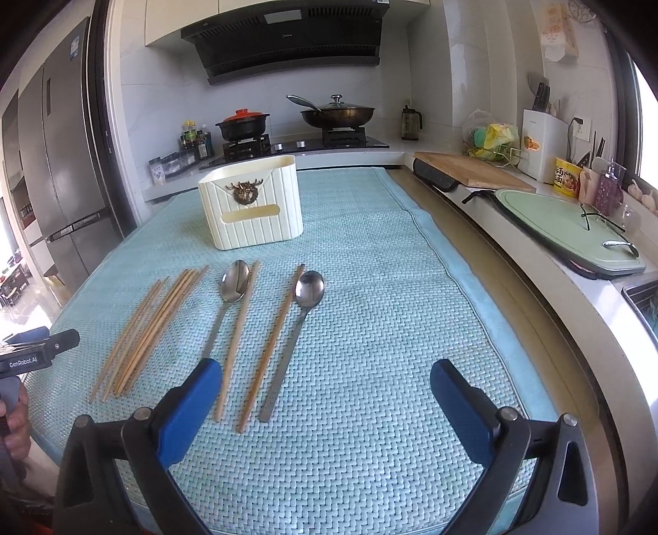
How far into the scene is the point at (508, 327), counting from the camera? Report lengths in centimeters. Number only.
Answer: 22.9
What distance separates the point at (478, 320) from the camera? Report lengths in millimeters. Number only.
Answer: 243
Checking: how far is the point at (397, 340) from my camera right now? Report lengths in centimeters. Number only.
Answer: 23.7
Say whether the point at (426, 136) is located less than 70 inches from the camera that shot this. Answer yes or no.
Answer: yes
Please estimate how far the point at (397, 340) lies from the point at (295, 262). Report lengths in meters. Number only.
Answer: 0.184
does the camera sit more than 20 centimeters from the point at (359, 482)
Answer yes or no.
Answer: no
